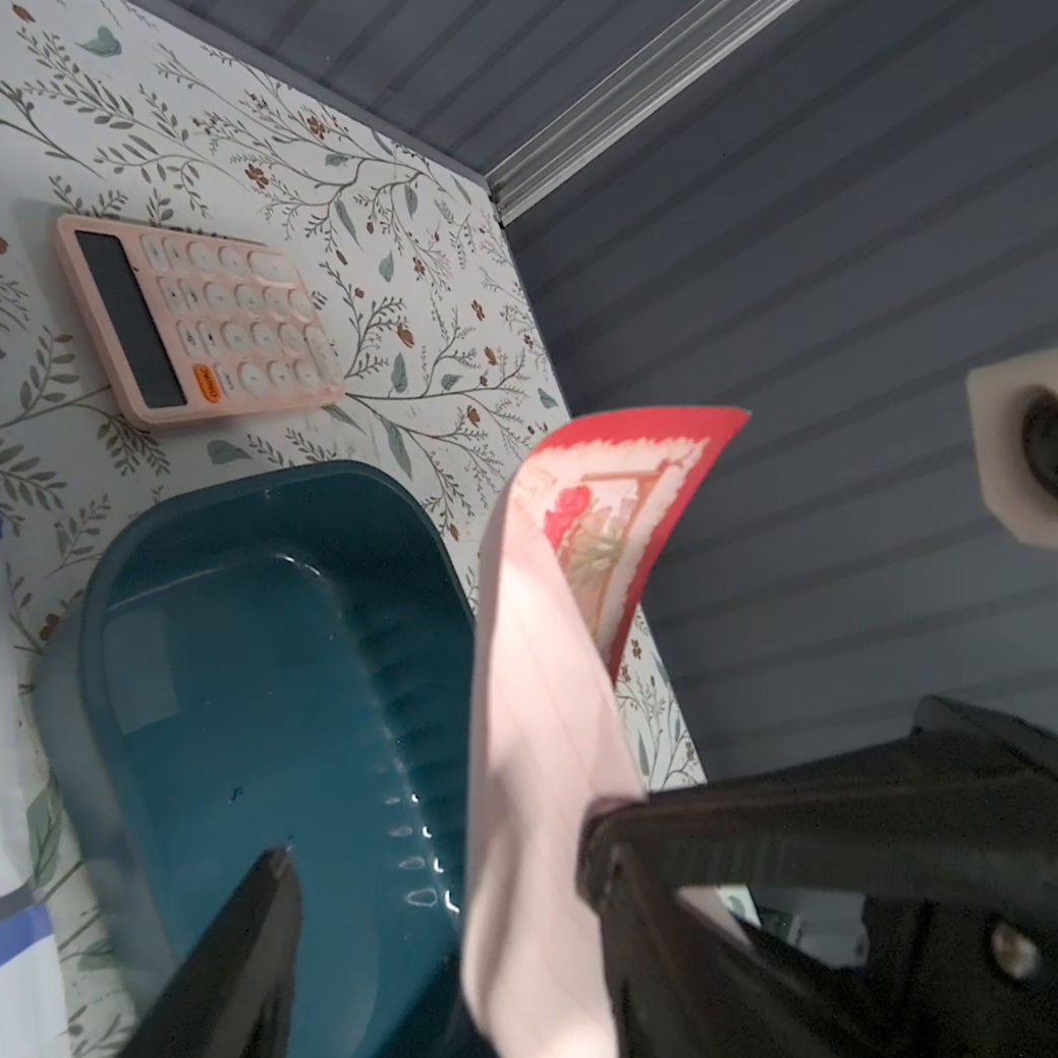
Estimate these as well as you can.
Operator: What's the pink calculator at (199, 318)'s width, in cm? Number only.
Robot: 8.8
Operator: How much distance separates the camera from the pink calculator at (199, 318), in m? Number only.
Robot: 0.308
